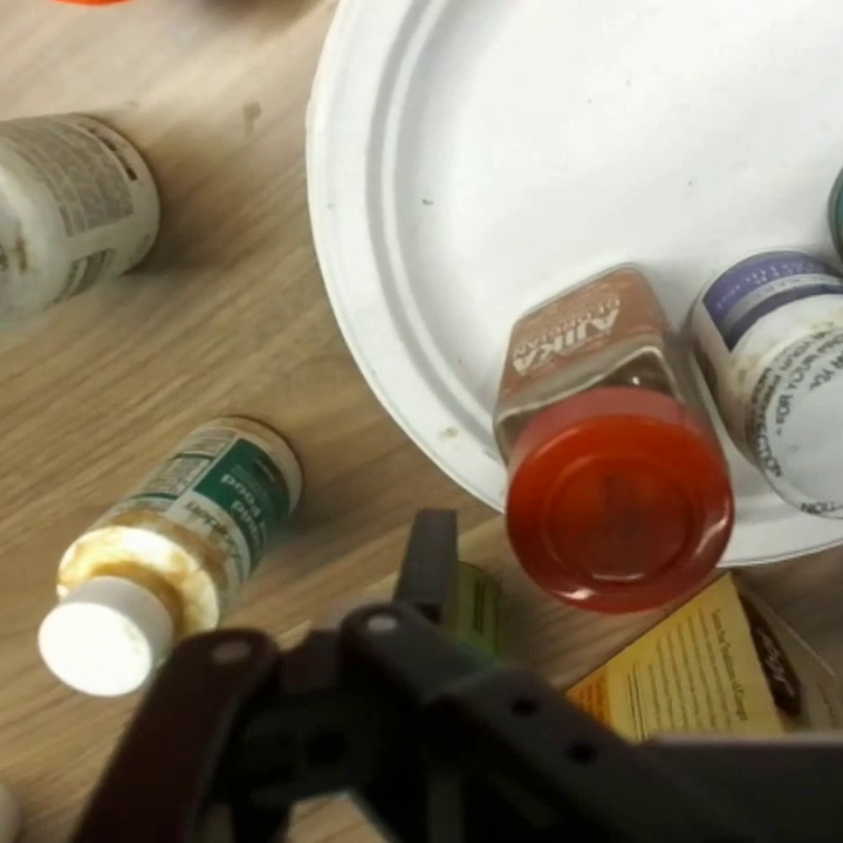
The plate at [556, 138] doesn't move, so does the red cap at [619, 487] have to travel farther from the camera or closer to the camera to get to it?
farther
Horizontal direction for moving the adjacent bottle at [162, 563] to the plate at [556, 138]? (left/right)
right
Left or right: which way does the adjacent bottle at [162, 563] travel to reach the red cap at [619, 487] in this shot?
right
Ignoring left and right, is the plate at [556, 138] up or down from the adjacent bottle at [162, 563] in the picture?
up
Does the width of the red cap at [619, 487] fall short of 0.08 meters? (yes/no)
Yes.
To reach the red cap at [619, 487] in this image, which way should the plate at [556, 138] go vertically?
down
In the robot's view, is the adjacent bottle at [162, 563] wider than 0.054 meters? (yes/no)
No.
